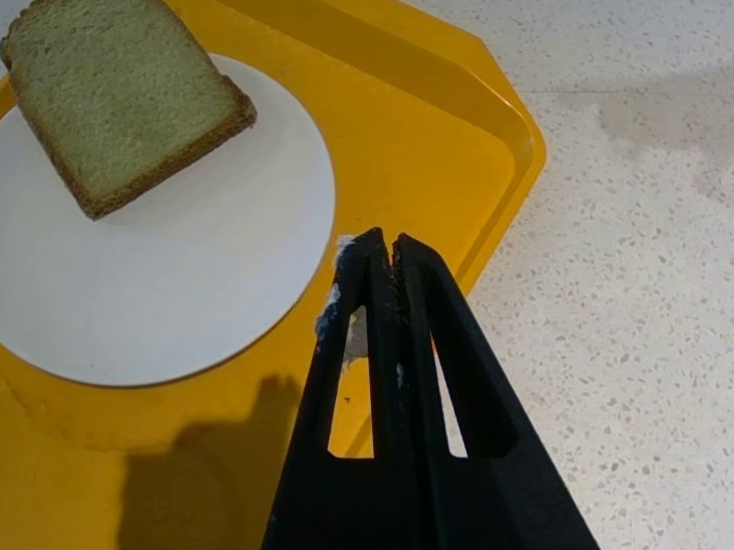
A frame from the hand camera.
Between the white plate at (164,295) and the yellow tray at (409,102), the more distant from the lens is the yellow tray.
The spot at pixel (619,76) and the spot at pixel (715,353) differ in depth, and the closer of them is the spot at pixel (715,353).
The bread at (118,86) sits 35.2 centimetres from the camera.
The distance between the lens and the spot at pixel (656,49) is 42.8 centimetres.
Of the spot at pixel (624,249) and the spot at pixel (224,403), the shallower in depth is the spot at pixel (224,403).
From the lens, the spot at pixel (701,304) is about 35.6 centimetres away.
